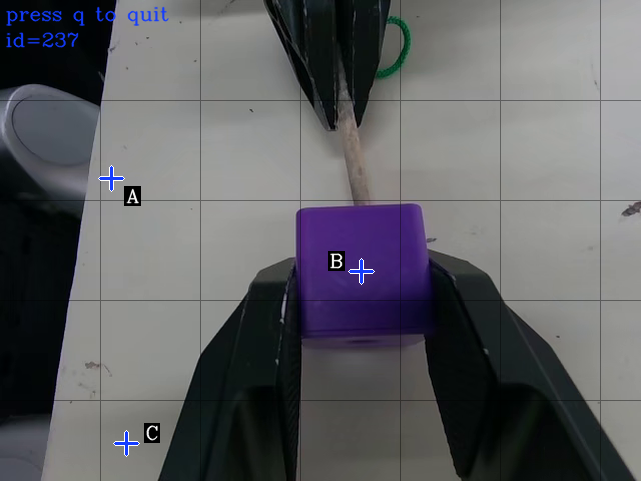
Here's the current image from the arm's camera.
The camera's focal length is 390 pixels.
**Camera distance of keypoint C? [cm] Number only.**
9.3

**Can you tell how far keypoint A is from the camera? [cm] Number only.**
12.0

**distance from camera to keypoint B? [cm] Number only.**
8.0

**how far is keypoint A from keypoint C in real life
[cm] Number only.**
7.5

